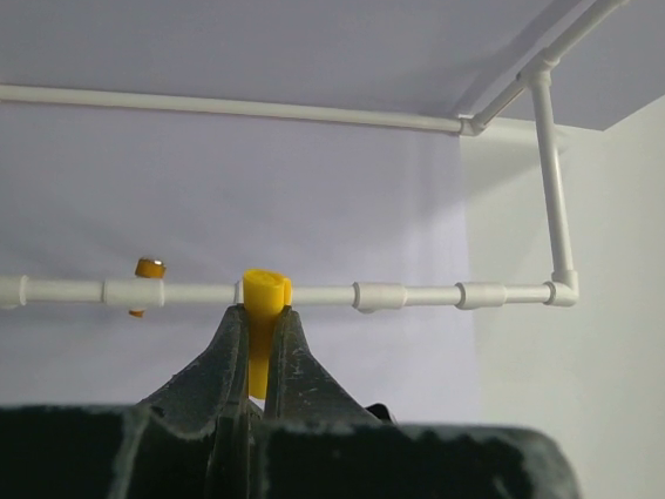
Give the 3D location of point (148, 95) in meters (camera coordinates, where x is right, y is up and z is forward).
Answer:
(-0.315, 0.263, 0.844)

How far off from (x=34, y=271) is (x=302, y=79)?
52.7 cm

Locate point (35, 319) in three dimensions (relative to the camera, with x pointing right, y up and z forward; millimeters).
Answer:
(-448, -106, 725)

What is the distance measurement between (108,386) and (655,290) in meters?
1.09

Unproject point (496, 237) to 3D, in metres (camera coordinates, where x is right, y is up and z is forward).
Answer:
(0.321, 0.023, 1.027)

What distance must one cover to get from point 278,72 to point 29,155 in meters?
0.43

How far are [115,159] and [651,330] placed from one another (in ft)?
3.62

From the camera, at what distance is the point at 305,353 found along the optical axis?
103 mm

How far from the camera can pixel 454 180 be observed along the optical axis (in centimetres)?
100.4

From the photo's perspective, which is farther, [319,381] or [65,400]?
[65,400]

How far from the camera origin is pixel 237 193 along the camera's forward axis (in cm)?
87.4

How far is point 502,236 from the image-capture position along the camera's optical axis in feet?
3.38

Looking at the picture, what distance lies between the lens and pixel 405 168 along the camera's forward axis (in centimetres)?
97.9

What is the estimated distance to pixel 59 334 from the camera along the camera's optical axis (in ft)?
2.39

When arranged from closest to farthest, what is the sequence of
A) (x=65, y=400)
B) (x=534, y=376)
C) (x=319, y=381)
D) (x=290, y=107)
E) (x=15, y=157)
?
(x=319, y=381) < (x=65, y=400) < (x=15, y=157) < (x=290, y=107) < (x=534, y=376)

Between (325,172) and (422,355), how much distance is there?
369mm

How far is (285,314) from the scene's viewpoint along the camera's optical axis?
129mm

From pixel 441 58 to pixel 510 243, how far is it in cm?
40.5

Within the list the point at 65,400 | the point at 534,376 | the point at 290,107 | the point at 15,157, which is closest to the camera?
the point at 65,400

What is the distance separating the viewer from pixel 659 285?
3.677 ft

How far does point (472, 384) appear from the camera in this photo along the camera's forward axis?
91.1 centimetres

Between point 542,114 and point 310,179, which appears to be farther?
point 310,179

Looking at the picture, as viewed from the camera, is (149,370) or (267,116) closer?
(149,370)
